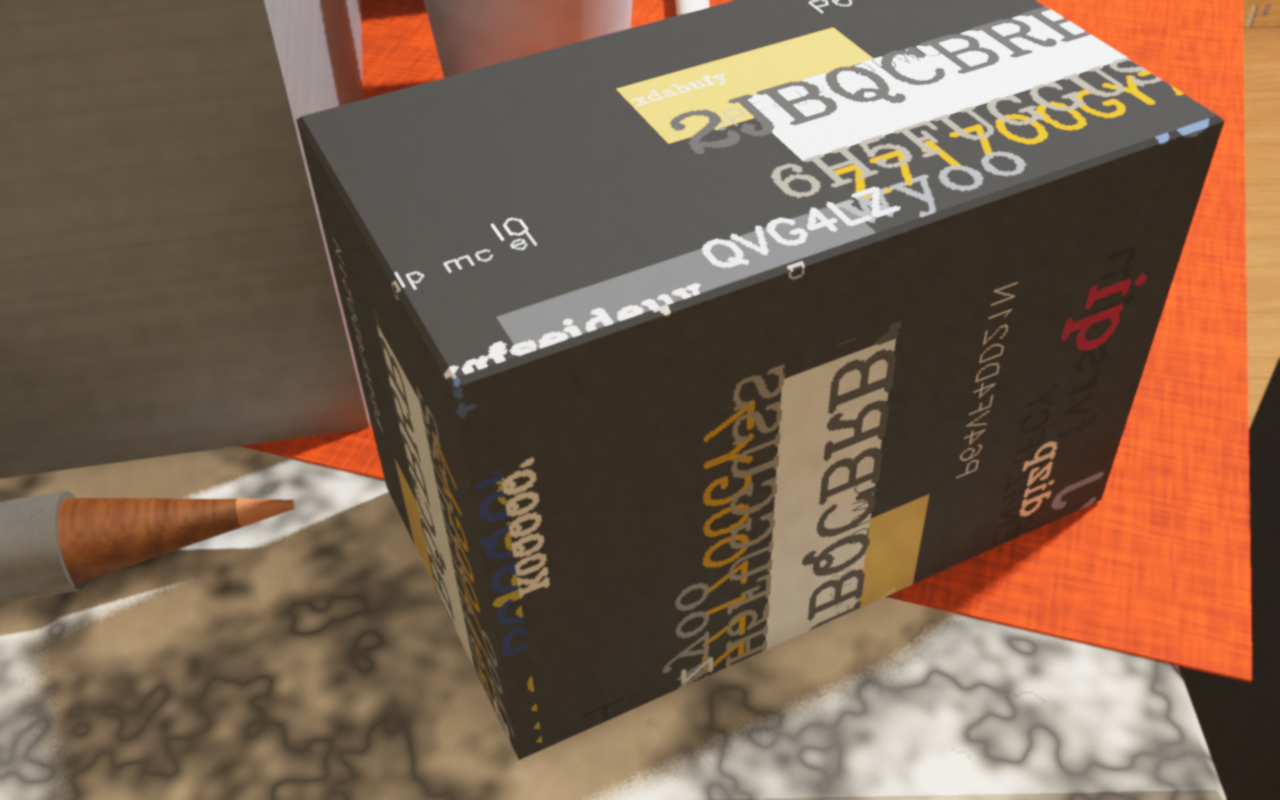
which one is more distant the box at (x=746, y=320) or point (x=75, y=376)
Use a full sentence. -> Of the box at (x=746, y=320) and point (x=75, y=376), the more remote from the camera is point (x=75, y=376).
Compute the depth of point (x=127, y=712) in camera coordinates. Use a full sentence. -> Looking through the camera, point (x=127, y=712) is about 21.9 centimetres away.
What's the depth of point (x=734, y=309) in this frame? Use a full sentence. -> The camera depth at point (x=734, y=309) is 16.5 centimetres.
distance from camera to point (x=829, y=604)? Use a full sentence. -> Relative to the camera, point (x=829, y=604) sits at a depth of 22.3 centimetres.
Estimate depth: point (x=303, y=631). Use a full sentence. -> Point (x=303, y=631) appears at a camera distance of 23.0 centimetres.
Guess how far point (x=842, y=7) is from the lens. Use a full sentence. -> The camera sees point (x=842, y=7) at a depth of 21.5 centimetres.
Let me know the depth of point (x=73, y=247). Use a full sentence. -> Seen from the camera, point (x=73, y=247) lies at a depth of 22.6 centimetres.
